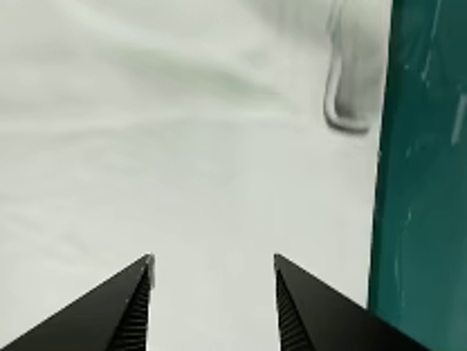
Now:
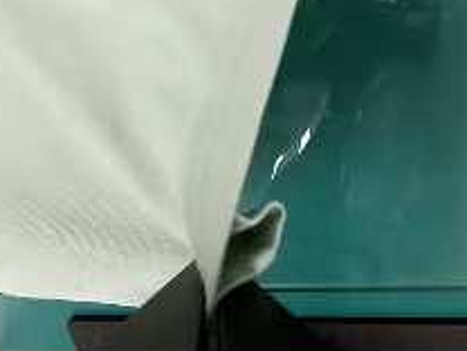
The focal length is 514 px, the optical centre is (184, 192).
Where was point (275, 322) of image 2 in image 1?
on the gripper
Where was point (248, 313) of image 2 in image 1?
on the gripper
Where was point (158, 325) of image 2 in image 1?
on the gripper
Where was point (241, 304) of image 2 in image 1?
on the gripper
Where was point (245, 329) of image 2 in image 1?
on the gripper
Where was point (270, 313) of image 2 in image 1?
on the gripper
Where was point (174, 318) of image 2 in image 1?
on the gripper
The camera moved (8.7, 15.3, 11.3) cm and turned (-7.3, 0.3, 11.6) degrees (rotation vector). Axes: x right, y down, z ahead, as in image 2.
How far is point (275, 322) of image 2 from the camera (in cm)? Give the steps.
In image 1: it moves with the camera, so can't triangulate
Depth ≈ 11.5 cm
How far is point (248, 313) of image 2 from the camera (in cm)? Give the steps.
In image 1: it moves with the camera, so can't triangulate
Depth ≈ 12.0 cm
